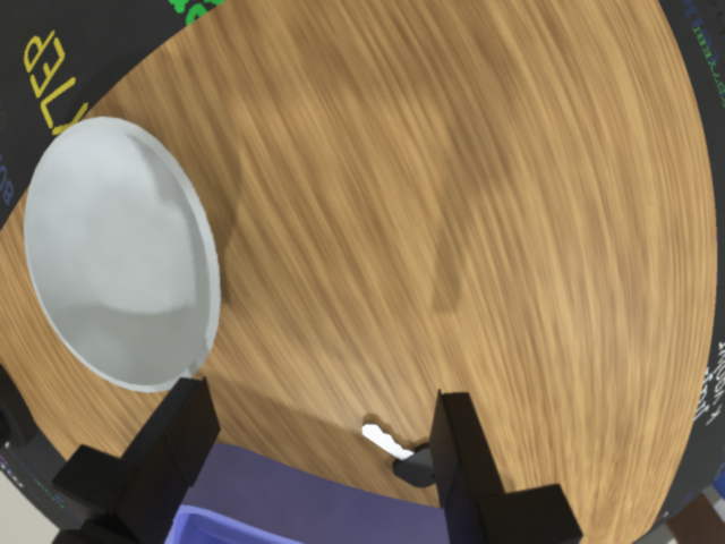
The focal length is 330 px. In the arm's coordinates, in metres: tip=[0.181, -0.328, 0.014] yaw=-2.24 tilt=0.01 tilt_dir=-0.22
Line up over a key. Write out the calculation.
Key: at (407, 457)
Going straight down, the gripper lands at: (328, 365)
Offset right in the image: about 0.032 m
Offset up in the image: about -0.045 m
Image right, in the arm's axes = (cos(yaw), sin(yaw)) = (cos(-2.24), sin(-2.24)) = (-0.620, -0.784)
Image up, in the arm's axes = (-sin(yaw), cos(yaw)) = (0.784, -0.620)
Move = offset right * image right + offset up * image up = 0.032 * (-0.620, -0.784) + (-0.045) * (0.784, -0.620) = (-0.055, 0.003) m
Goal = tip + move = (0.181, -0.328) + (-0.055, 0.003) = (0.126, -0.325) m
Length of the move = sqrt((-0.055)^2 + 0.003^2) = 0.055 m
Lined up to begin with (within 0.02 m)? 0.055 >= 0.02, so no
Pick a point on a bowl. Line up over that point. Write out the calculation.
Bowl: at (122, 255)
Going straight down, the gripper lands at: (328, 365)
Offset right in the image: about -0.076 m
Offset up in the image: about 0.041 m
Image right, in the arm's axes = (cos(yaw), sin(yaw)) = (cos(-2.24), sin(-2.24)) = (-0.620, -0.784)
Image up, in the arm's axes = (-sin(yaw), cos(yaw)) = (0.784, -0.620)
Move = offset right * image right + offset up * image up = -0.076 * (-0.620, -0.784) + 0.041 * (0.784, -0.620) = (0.079, 0.034) m
Goal = tip + move = (0.181, -0.328) + (0.079, 0.034) = (0.260, -0.294) m
Length of the move = sqrt(0.079^2 + 0.034^2) = 0.086 m
Lined up to begin with (within 0.02 m)? 0.086 >= 0.02, so no
